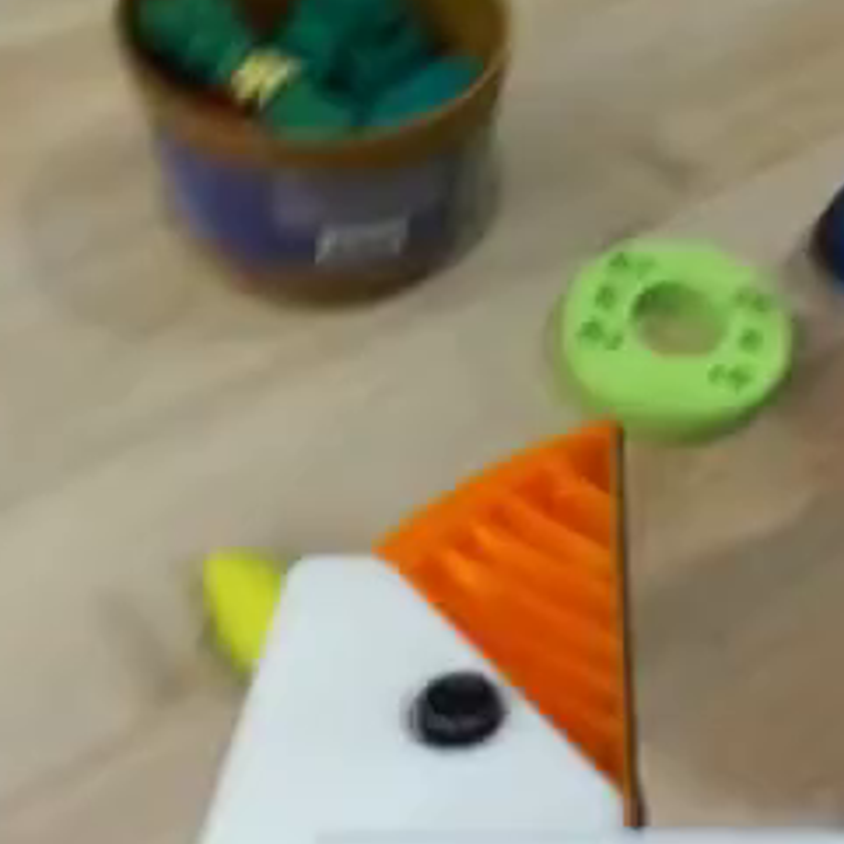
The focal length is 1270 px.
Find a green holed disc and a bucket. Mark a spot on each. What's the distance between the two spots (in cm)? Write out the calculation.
Green holed disc: at (674, 330), depth ≈ 50.6 cm
Bucket: at (337, 218), depth ≈ 44.5 cm
Gap across the image ≈ 12.6 cm
Depth gap = 50.6 − 44.5 = 6.1 cm
Distance = √(gap across the image² + depth gap²) = √(12.6² + 6.1²) = 14.0 cm
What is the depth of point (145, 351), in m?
0.47
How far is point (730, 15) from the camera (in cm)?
63.6
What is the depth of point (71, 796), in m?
0.38
